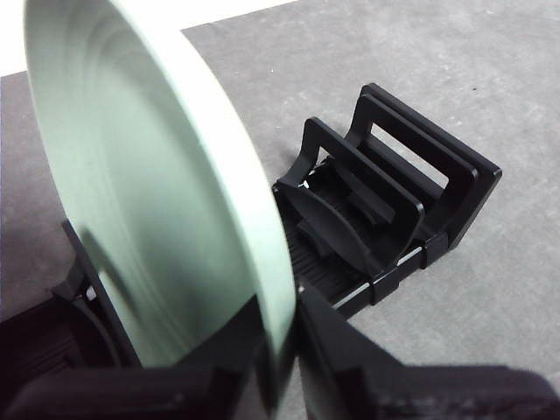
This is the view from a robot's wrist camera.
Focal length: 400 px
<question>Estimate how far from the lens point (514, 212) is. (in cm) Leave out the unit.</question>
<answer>33.1</answer>
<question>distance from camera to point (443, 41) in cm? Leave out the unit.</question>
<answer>51.6</answer>
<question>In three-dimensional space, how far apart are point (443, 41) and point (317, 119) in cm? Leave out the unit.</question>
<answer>33.5</answer>
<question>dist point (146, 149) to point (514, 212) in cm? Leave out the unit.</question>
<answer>30.2</answer>
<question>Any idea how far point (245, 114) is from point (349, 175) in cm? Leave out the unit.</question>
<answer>14.9</answer>
